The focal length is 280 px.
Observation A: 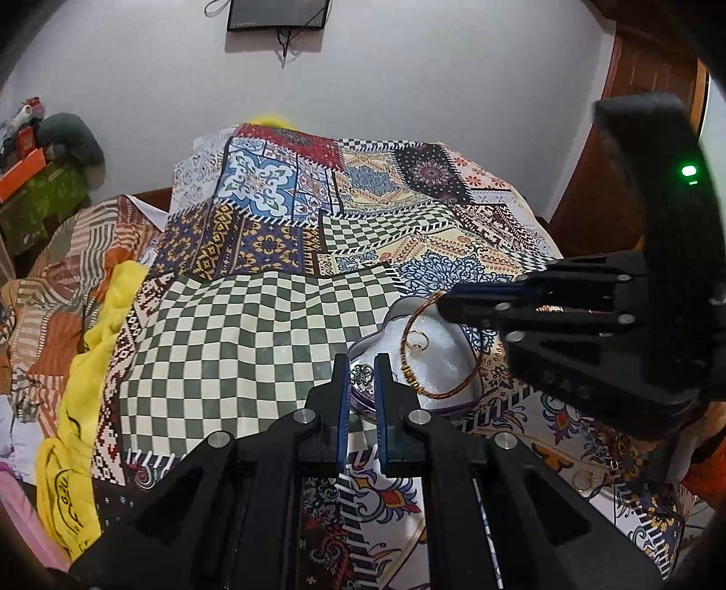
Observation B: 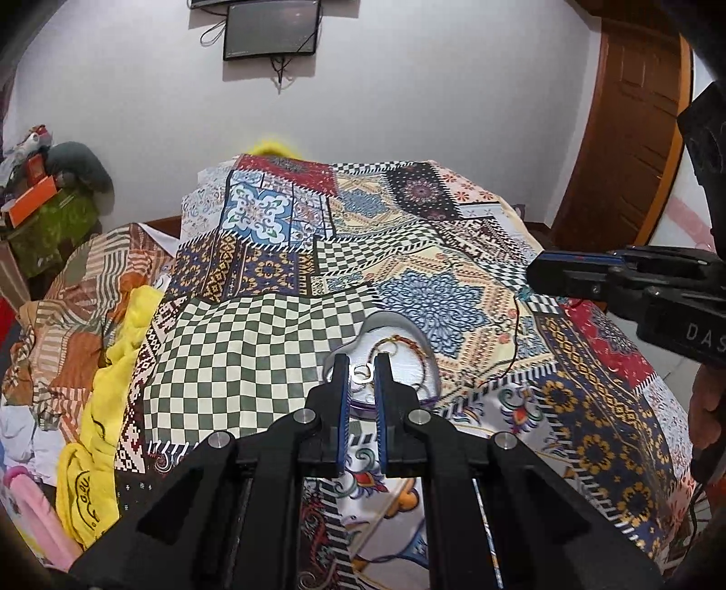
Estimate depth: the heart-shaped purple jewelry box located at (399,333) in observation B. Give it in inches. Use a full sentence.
The photo places the heart-shaped purple jewelry box located at (399,333) in observation B at a depth of 10.3 inches.
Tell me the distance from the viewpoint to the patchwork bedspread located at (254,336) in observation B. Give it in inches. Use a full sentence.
From the lens, the patchwork bedspread located at (254,336) in observation B is about 10.5 inches away.
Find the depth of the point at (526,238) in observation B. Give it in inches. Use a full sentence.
The range from the camera to the point at (526,238) in observation B is 22.5 inches.
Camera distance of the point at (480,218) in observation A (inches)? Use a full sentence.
Along the camera's viewing axis, the point at (480,218) in observation A is 20.5 inches out.
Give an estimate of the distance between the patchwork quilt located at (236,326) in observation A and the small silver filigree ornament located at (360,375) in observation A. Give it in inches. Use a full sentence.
The vector from the patchwork quilt located at (236,326) in observation A to the small silver filigree ornament located at (360,375) in observation A has a length of 4.2 inches.
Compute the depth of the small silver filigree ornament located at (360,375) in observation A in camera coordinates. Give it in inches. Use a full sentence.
The distance from the camera to the small silver filigree ornament located at (360,375) in observation A comes out to 7.4 inches.
